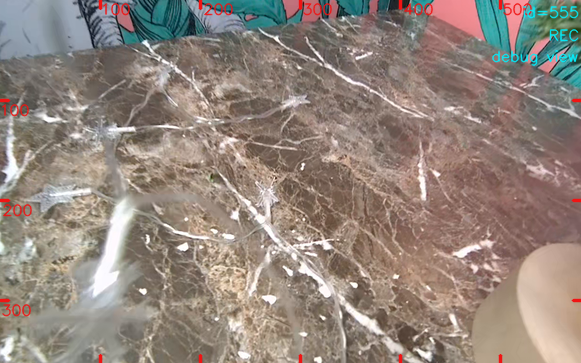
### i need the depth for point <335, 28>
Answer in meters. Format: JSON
{"estimate_m": 0.533}

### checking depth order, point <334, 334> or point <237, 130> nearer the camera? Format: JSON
{"estimate": "point <334, 334>"}

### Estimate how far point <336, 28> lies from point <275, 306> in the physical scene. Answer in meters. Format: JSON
{"estimate_m": 0.467}

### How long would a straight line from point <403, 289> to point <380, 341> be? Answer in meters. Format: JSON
{"estimate_m": 0.040}

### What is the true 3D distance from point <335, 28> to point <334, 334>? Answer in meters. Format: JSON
{"estimate_m": 0.472}

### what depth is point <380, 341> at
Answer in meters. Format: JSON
{"estimate_m": 0.177}

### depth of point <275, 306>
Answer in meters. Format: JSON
{"estimate_m": 0.189}

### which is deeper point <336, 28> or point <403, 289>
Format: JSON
{"estimate": "point <336, 28>"}

